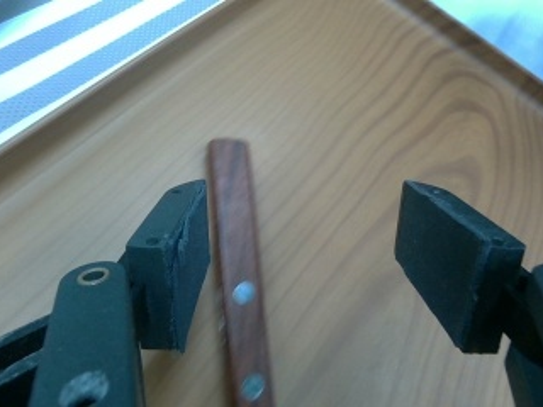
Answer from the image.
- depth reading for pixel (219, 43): 18.0 cm
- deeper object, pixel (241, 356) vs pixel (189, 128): Pixel (189, 128)
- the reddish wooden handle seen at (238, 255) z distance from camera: 12.9 cm
